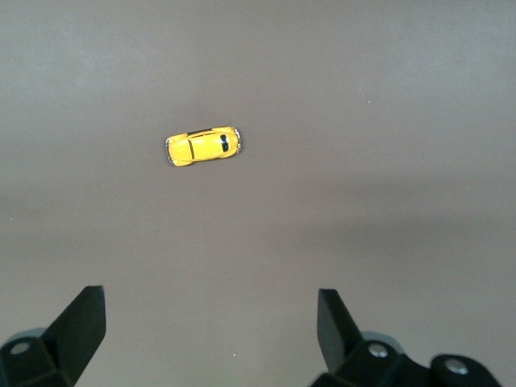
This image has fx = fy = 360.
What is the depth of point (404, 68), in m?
0.55
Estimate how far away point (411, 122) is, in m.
0.56
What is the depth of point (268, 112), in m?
0.56
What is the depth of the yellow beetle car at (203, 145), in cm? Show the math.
Physical span ~ 11.1 cm
Endpoints: (167, 153), (240, 138)
Apparent span = sqrt((240 - 167)**2 + (153 - 138)**2) = 75 px
Distance = focal length * physical span / apparent span = 360 * 11.1 / 75 = 53.3 cm
